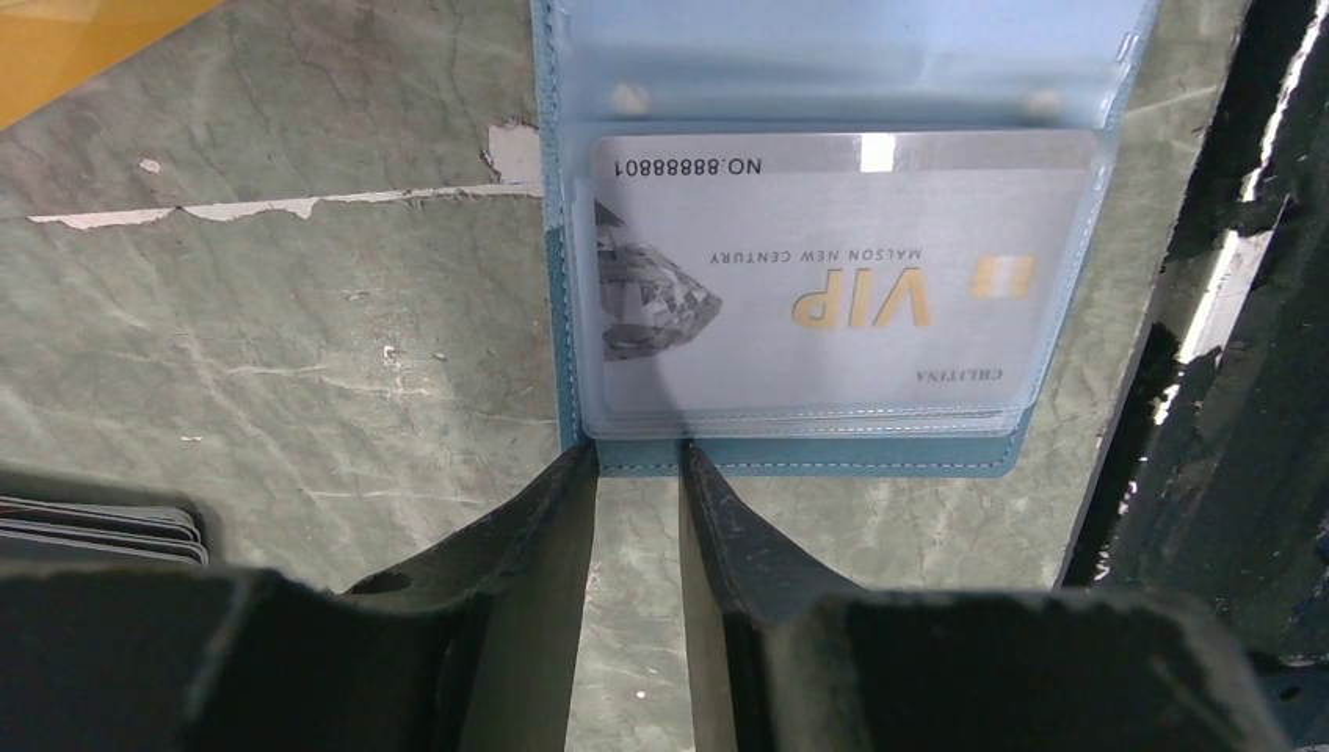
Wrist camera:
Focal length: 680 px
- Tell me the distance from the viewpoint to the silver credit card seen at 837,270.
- approximately 12.3 centimetres
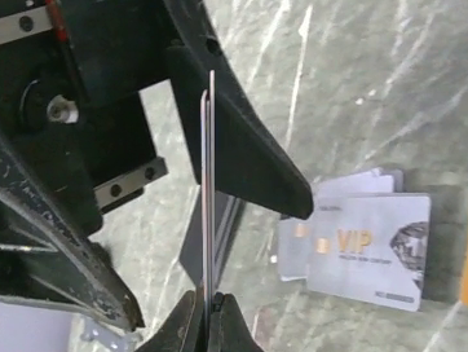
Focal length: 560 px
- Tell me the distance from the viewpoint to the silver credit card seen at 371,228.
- approximately 28.9 centimetres
